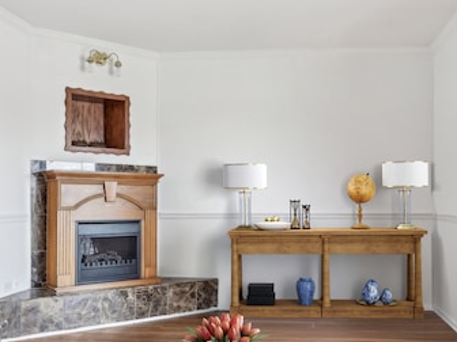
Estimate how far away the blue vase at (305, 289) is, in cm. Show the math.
Edge pixels: (305, 276), (305, 306)
Physical size ~ 29.0 cm
Apparent size = 306 - 276 = 30 px
Focal length ~ 600 px
Depth = focal length * physical size / apparent size = 600 * 29.0 / 30 = 580.0 cm
